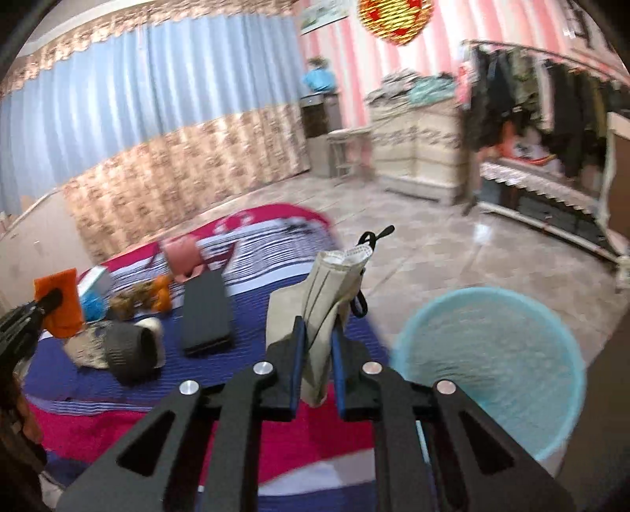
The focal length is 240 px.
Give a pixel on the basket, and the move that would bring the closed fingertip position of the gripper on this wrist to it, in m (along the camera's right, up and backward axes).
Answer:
[492, 366], offset (0.297, -0.146, -0.168)

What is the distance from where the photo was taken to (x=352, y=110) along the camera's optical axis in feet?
7.785

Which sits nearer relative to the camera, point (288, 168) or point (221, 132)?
point (221, 132)

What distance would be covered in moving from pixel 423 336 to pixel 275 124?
287.2cm

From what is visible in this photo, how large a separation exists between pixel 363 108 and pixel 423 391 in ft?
9.273

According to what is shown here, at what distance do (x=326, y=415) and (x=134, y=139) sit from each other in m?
2.575

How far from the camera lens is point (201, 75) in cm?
176.1

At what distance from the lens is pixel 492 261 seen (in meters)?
1.059

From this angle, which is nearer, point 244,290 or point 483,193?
point 244,290

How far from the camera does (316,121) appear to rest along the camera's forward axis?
2492 mm

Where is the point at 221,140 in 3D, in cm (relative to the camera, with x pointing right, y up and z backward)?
(-101.0, 126.6, -224.8)

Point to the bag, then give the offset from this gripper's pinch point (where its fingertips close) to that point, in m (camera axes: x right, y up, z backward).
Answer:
(327, 299), offset (0.004, 0.018, 0.022)

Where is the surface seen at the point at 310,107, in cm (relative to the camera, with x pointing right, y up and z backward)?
(-6.8, 176.1, -243.2)

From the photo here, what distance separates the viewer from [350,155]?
8.434ft

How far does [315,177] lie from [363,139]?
0.769m

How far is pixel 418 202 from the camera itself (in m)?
1.817

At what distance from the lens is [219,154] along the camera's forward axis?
7.539 ft

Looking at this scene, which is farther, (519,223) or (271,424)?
(519,223)

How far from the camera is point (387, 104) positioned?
1.595 m
